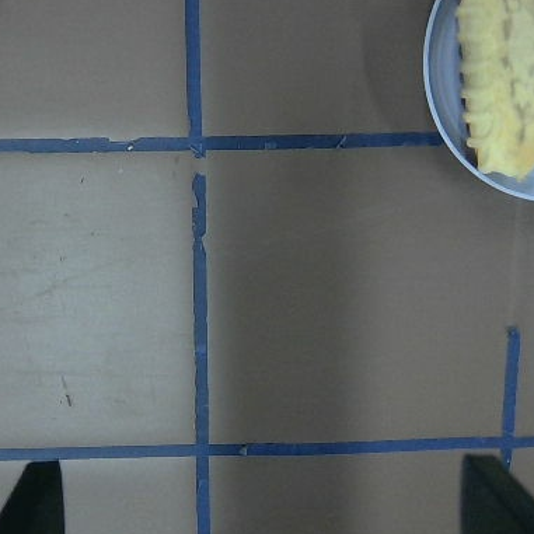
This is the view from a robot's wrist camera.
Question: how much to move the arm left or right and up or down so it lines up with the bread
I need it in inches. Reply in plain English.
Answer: The offset is 7.1 inches right and 6.3 inches up.

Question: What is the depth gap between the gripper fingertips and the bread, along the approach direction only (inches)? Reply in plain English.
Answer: Approximately 11.0 inches.

